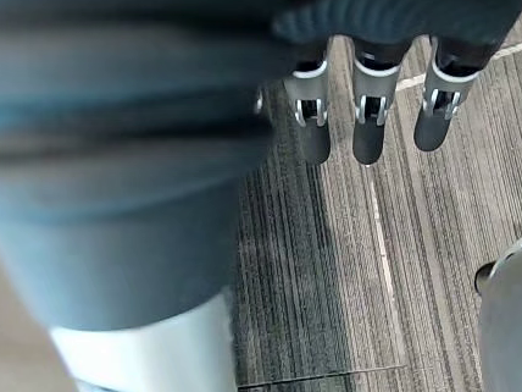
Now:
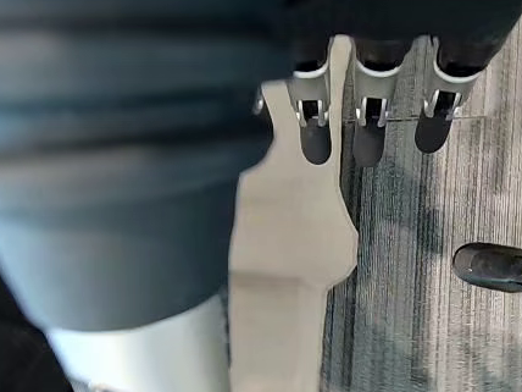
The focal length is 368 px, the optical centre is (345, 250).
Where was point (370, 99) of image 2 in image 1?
on the gripper
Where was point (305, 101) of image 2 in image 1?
on the gripper
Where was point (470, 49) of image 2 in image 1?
on the gripper
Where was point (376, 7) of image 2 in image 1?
on the gripper
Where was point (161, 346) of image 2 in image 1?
on the gripper
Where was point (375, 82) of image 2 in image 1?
on the gripper
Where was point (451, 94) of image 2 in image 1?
on the gripper
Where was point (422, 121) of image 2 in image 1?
on the gripper
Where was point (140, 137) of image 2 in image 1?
on the gripper
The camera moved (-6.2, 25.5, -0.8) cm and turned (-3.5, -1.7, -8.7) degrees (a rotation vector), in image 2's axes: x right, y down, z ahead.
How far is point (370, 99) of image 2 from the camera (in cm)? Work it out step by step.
Same point in image 1: it moves with the camera, so can't triangulate
Estimated depth ~ 14.8 cm
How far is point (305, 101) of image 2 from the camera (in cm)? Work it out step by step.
Same point in image 1: it moves with the camera, so can't triangulate
Estimated depth ~ 14.1 cm
